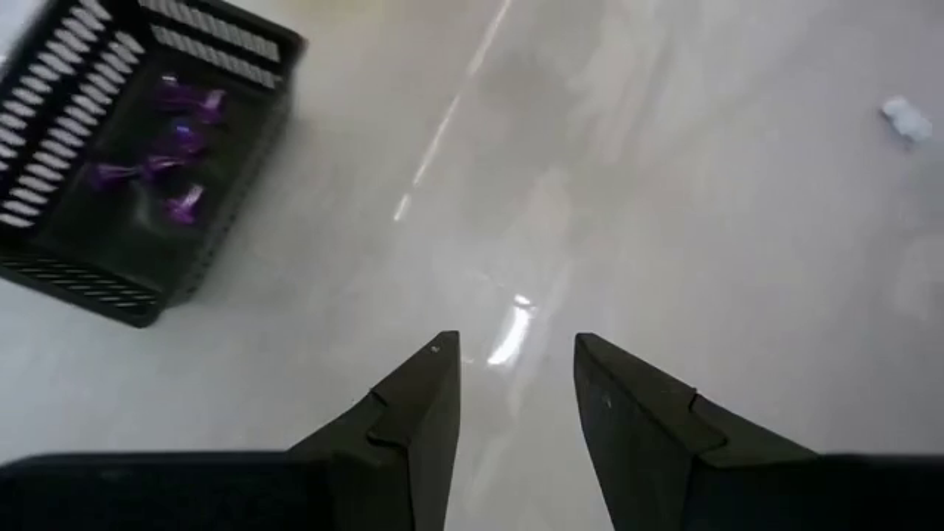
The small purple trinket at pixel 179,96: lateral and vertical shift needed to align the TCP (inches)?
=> Correction is 7.0 inches left and 2.2 inches up.
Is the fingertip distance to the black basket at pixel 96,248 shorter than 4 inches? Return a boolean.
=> false
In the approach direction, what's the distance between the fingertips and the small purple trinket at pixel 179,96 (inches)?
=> 7.4 inches forward.
